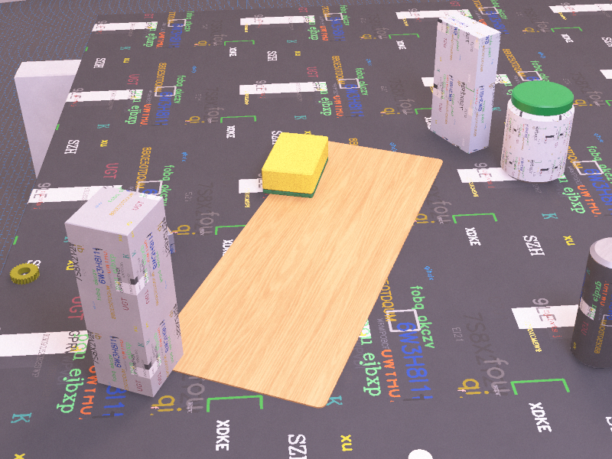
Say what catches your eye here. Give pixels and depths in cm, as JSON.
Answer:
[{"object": "sponge", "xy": [295, 165], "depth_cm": 118.9}, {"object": "jar", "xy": [537, 131], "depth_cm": 116.5}]

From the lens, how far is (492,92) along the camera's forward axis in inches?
49.21

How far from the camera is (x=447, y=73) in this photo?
126.6 centimetres

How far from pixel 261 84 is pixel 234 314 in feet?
1.98

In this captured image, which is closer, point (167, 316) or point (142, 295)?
point (142, 295)

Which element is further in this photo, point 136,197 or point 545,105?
point 545,105

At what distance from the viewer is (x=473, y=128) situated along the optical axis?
1265mm

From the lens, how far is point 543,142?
117.2cm

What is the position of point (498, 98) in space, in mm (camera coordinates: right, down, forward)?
(312, -213, 1434)

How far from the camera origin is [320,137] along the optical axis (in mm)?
1253

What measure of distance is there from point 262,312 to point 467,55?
0.48m

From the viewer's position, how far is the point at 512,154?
120.4 cm

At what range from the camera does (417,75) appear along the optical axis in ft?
4.96

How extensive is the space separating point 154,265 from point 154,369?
0.374 feet

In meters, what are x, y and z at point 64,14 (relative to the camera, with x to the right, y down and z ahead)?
(-1.091, -0.970, 4.001)

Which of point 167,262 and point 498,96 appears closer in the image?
point 167,262

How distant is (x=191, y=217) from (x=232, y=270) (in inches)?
5.28

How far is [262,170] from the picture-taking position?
118.4 cm
